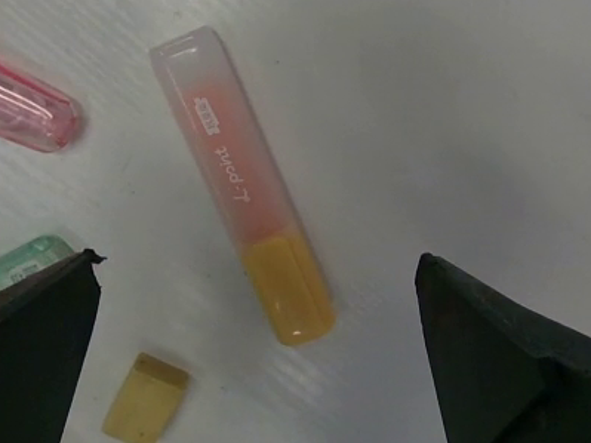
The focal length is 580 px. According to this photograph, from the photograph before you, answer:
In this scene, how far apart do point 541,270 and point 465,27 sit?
0.096 metres

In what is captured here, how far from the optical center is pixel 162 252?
0.214m

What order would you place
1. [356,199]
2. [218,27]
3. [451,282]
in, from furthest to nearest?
[356,199] > [218,27] > [451,282]

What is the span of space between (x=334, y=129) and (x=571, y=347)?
12.8 centimetres

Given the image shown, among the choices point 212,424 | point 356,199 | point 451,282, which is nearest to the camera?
point 451,282

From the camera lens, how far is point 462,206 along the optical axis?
21.4cm

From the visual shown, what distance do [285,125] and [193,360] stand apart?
10.0 cm

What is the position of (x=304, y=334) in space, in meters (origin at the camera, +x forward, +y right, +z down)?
(0.212, 0.003, 0.040)

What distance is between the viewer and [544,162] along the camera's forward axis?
0.687 ft

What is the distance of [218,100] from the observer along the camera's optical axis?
0.190m

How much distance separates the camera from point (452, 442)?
122mm

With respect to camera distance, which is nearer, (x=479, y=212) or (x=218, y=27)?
(x=218, y=27)

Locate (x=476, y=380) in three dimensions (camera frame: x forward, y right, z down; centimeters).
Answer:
(10.7, 3.2, 2.8)

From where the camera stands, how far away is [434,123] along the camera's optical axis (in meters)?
0.203

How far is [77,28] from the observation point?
0.613 feet

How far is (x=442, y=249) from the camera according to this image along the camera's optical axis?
219 millimetres

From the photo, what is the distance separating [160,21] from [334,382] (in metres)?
0.151

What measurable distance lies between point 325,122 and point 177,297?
3.38 inches

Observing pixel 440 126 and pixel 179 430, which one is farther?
pixel 179 430

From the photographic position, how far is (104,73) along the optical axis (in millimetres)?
192

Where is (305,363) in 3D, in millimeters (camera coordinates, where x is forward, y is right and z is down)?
(232, 4, 56)

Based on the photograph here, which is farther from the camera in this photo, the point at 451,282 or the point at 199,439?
the point at 199,439

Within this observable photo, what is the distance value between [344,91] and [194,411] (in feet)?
0.459
